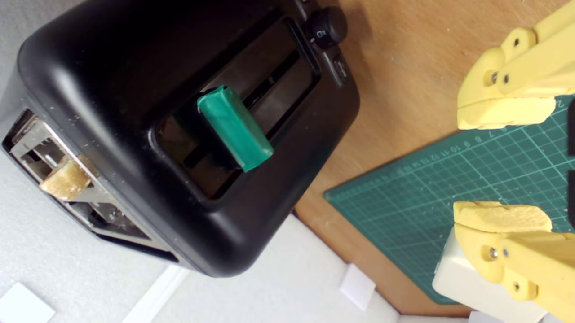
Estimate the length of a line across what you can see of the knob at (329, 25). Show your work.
Actual span ≈ 3.9 cm
Opposite edges: (309, 36), (345, 18)
Span in the image = √((345 - 309)² + (36 - 18)²) = 40 px
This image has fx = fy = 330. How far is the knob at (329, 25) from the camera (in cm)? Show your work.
Depth = focal length × actual span / span in the image = 330 × 3.9 / 40 = 32.2 cm
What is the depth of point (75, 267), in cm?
53.8
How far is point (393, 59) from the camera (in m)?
0.381
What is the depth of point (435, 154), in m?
0.436
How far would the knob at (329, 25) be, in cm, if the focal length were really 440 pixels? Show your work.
Depth = focal length × actual span / span in the image = 440 × 3.9 / 40 = 42.9 cm
